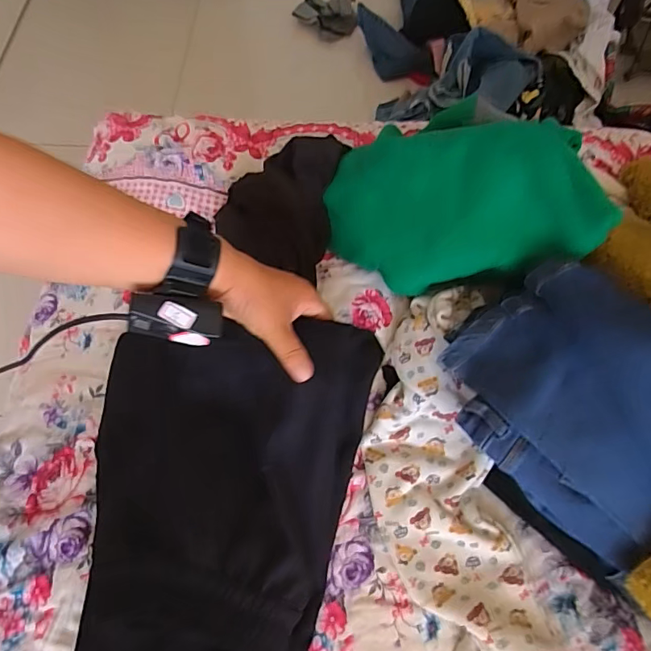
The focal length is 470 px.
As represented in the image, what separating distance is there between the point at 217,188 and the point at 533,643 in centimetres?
63.0

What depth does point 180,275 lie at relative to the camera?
36.8 cm

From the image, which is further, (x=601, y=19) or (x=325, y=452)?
(x=601, y=19)

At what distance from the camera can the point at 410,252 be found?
0.55 m

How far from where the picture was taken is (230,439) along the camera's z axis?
0.46 meters

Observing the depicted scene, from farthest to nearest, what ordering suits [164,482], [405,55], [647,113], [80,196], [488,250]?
[405,55], [647,113], [488,250], [164,482], [80,196]

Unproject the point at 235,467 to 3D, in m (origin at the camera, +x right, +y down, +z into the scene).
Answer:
(-0.085, 0.134, 0.443)

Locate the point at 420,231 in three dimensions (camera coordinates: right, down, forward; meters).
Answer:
(0.112, -0.110, 0.548)

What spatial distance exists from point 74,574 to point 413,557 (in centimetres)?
33.2

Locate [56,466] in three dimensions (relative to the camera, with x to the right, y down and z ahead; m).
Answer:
(-0.293, 0.154, 0.510)

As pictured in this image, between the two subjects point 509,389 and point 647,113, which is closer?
point 509,389

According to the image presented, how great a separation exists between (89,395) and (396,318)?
0.37 m

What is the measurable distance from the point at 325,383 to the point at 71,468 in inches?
11.83

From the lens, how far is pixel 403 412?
1.675ft

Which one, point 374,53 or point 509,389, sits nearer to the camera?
point 509,389

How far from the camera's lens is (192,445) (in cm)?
46.4

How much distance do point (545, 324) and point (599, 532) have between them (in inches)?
7.42

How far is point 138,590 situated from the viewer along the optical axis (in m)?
0.41

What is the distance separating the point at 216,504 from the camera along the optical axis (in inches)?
16.96

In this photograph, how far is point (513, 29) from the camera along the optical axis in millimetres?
1252

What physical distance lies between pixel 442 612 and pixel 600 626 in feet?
0.50

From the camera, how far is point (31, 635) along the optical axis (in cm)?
43.4

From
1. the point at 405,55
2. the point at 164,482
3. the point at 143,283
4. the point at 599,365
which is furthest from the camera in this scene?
the point at 405,55
